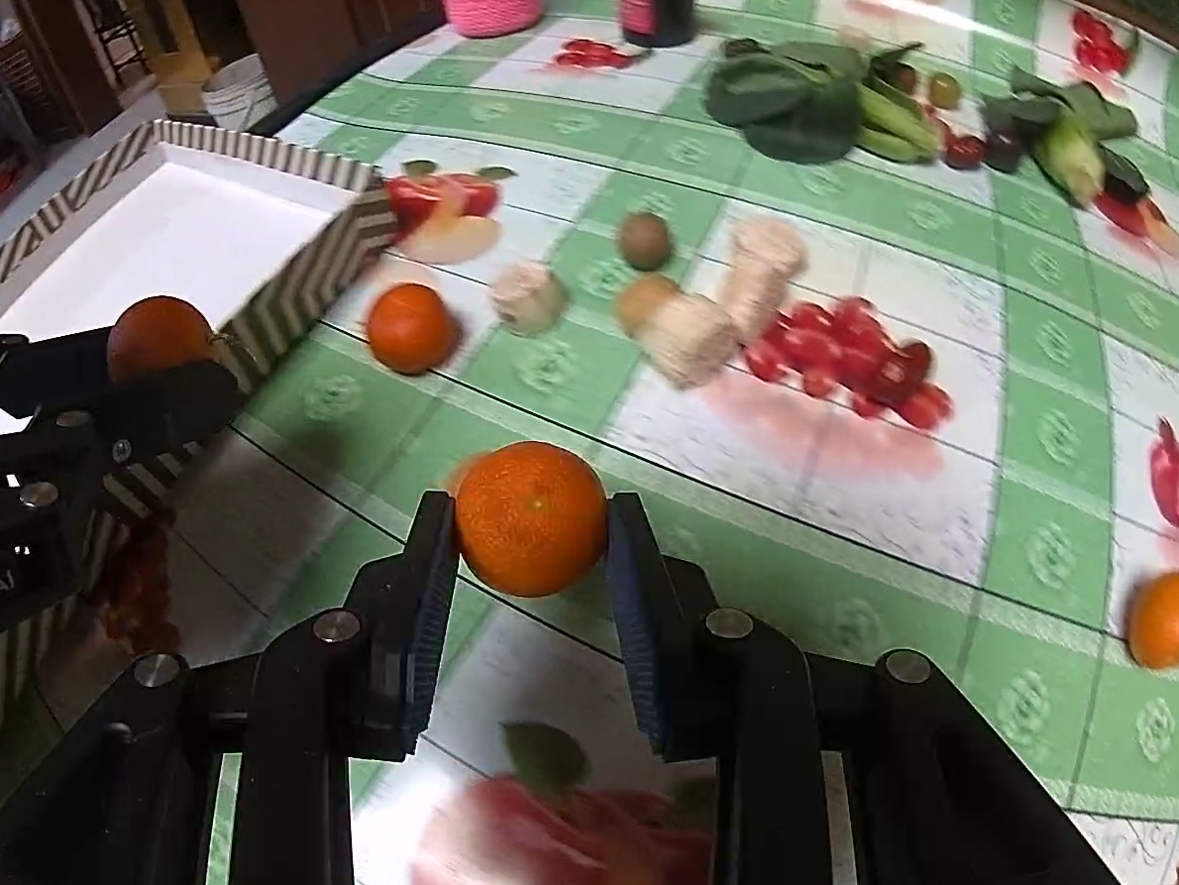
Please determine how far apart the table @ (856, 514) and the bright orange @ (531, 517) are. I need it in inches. It's about 4.6 in.
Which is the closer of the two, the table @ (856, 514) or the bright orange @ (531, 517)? I'd say the bright orange.
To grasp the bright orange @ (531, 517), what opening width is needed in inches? It measures about 1.1 in.
